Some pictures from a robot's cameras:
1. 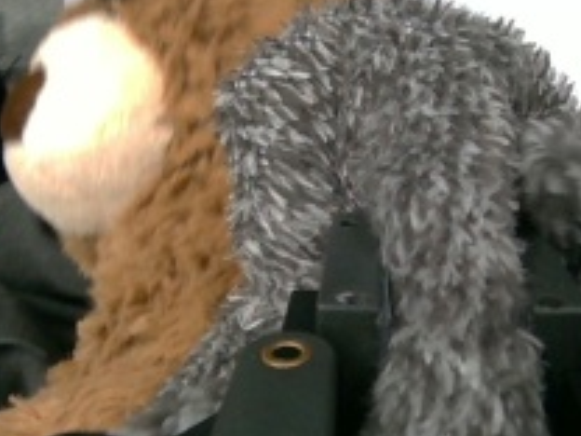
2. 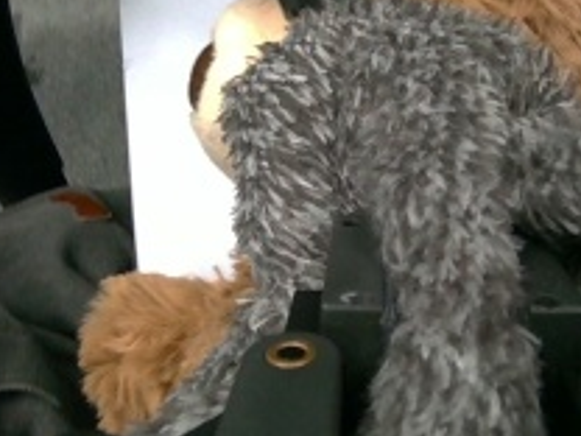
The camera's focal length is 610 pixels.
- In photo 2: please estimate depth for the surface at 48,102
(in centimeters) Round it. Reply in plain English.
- Seen from the camera, the surface at 48,102 lies at a depth of 132 centimetres.
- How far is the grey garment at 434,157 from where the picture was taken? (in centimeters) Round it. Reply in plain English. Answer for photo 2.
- Along the camera's viewing axis, the grey garment at 434,157 is 8 centimetres out.
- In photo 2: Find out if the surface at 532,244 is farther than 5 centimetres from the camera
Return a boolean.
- True
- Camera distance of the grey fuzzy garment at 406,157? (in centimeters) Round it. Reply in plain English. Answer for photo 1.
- Looking through the camera, the grey fuzzy garment at 406,157 is about 9 centimetres away.
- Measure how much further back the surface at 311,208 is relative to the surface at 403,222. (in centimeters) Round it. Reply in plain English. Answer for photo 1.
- Behind the surface at 403,222, at a greater camera distance, sits the surface at 311,208, by 2 centimetres.
